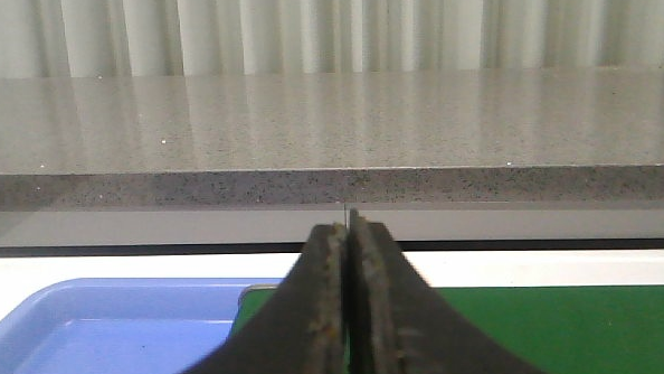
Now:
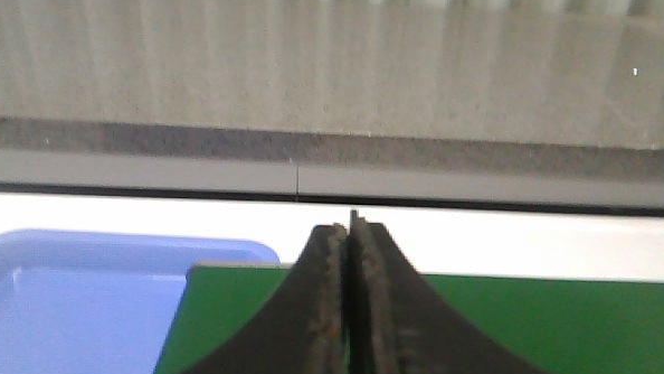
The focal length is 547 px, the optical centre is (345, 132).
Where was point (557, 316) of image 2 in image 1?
[642, 321]
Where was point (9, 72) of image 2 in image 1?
[65, 141]
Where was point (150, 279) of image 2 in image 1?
[200, 323]
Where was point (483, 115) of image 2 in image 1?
[531, 148]
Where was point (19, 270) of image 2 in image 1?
[72, 320]
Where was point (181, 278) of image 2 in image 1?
[232, 320]
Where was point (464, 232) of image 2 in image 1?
[525, 267]
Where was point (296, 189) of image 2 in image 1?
hidden
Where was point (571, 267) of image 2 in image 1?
hidden
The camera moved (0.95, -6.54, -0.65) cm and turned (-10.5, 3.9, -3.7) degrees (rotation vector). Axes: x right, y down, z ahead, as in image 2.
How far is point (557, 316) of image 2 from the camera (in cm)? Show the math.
In image 1: (642, 321)
Lens distortion: small
Without the rotation = (642, 321) rotated by (10.5, -3.9, 3.7) degrees = (575, 226)
Disparity in y = 226 - 316 = -90 px
Pixels from centre = 226 - 132 = 94 px
Depth = (focal length * move down - pixels from centre * move ahead) / disparity = (547 * (-6.54) - 94 * (-0.65)) / (-90) = (-3577.38 - (-61.1)) / (-90) = -3516.28 / (-90) = 39.1 cm
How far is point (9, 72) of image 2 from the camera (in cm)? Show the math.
In image 1: (65, 141)
Lens distortion: small
Without the rotation = (65, 141) rotated by (10.5, -3.9, 3.7) degrees = (14, 18)
Disparity in y = 18 - 72 = -54 px
Pixels from centre = 18 - 132 = -114 px
Depth = (focal length * move down - pixels from centre * move ahead) / disparity = (547 * (-6.54) - (-114) * (-0.65)) / (-54) = (-3577.38 - 74.1) / (-54) = -3651.48 / (-54) = 67.6 cm
